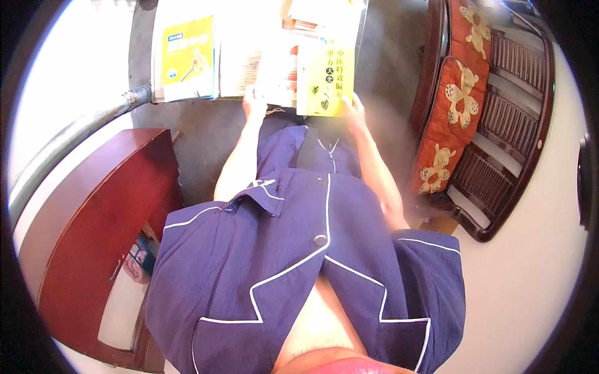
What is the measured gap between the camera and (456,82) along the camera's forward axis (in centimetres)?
68.2

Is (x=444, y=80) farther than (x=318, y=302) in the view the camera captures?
Yes

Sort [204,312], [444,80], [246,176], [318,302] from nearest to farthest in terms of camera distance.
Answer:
[204,312] < [318,302] < [246,176] < [444,80]

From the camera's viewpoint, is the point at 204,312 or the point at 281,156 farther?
the point at 281,156

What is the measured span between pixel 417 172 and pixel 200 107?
1580 mm

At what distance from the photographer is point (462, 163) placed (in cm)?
100.7

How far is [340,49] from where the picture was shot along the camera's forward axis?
18.73 inches

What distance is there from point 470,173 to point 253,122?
1.429 meters

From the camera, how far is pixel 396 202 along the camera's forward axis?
1.248ft

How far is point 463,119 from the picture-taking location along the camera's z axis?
0.822 m

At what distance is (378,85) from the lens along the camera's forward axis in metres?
1.075

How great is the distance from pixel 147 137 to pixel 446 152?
208.8 cm

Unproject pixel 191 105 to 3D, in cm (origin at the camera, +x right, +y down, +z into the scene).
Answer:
(-79.3, -56.6, 115.4)

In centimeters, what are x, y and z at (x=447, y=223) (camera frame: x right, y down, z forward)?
(117.5, 32.5, 117.1)

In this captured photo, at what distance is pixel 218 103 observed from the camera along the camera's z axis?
1.223 m

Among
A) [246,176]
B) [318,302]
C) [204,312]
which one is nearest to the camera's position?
[204,312]

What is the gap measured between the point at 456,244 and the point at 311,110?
519 millimetres

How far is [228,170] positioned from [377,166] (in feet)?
1.124

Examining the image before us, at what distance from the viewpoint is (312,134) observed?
52.1cm

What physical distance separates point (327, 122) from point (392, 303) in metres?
0.639

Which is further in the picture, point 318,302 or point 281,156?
point 281,156

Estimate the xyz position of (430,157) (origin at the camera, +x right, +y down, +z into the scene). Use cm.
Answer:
(84.0, -16.7, 102.0)

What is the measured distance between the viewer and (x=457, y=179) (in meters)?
1.050
